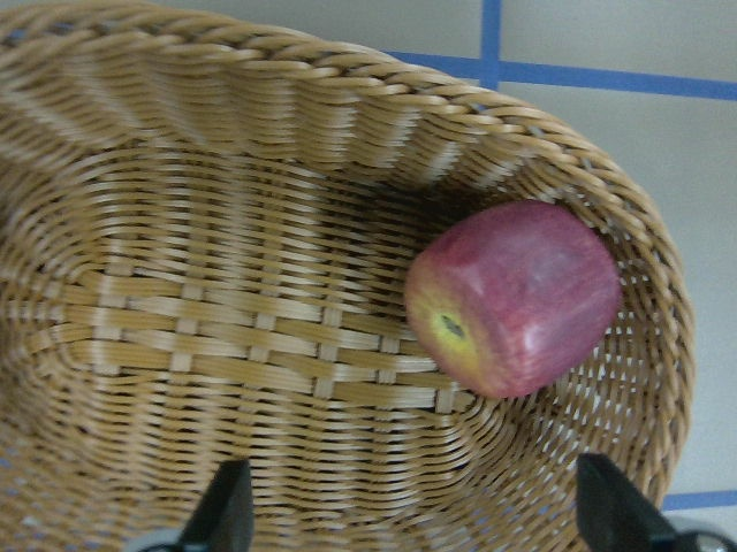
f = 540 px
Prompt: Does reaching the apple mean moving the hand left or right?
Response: My answer: right.

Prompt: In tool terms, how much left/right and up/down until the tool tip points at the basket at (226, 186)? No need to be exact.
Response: Translate 8 centimeters to the left and 9 centimeters up.

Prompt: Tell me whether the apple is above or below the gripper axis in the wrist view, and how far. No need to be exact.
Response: Offset is 5 centimeters up.

